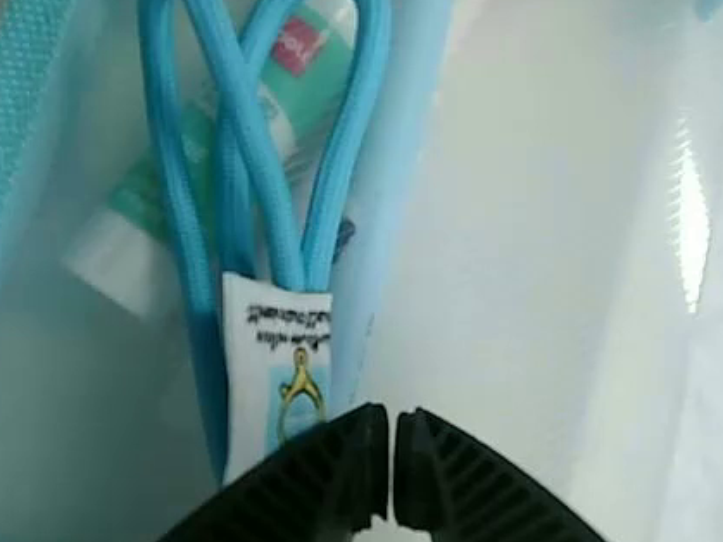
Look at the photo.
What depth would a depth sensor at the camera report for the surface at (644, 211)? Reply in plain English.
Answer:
In camera coordinates, the surface at (644, 211) has a depth of 17.4 cm.
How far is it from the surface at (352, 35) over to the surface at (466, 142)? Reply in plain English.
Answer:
The actual distance between the surface at (352, 35) and the surface at (466, 142) is close to 3.5 cm.
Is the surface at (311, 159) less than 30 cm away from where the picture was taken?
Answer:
yes
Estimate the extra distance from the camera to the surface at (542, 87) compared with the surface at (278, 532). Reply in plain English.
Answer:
The camera's distance to the surface at (542, 87) is greater than its distance to the surface at (278, 532) by 7.5 cm.
